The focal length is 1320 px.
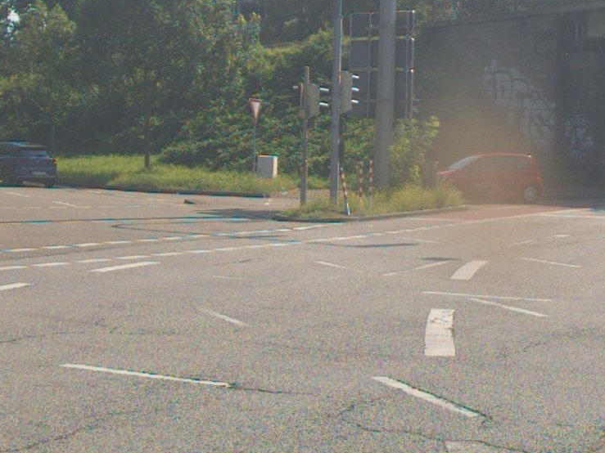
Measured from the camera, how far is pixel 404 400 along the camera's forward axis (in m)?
8.67

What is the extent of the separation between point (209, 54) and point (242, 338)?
3848 cm

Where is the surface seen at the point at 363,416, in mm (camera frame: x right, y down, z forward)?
(378, 1110, 8198)

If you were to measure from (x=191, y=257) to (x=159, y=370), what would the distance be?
32.1 feet

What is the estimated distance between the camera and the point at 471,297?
14.9 meters

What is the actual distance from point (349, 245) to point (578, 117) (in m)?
27.9

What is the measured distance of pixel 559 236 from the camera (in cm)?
2494

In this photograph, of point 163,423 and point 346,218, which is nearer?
point 163,423

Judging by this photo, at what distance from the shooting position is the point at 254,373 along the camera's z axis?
973 cm

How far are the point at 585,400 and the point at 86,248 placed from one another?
13245 mm

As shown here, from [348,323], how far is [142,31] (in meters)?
36.6

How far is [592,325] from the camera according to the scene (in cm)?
1254

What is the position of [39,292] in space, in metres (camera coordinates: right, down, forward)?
(-2.94, 0.70, 14.95)

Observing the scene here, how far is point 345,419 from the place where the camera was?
813 centimetres

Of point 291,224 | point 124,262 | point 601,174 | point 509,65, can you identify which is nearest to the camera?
point 124,262

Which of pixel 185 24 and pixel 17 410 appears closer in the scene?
pixel 17 410

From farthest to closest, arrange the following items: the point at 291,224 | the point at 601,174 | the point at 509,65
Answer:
the point at 509,65 > the point at 601,174 > the point at 291,224

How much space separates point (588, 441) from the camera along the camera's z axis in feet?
24.4

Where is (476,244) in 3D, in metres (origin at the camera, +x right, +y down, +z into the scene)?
(2.99, 0.30, 22.77)

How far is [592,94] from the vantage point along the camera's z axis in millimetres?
47456

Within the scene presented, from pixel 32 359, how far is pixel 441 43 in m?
47.3

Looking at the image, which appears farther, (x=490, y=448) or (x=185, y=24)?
(x=185, y=24)

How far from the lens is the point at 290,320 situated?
12572mm
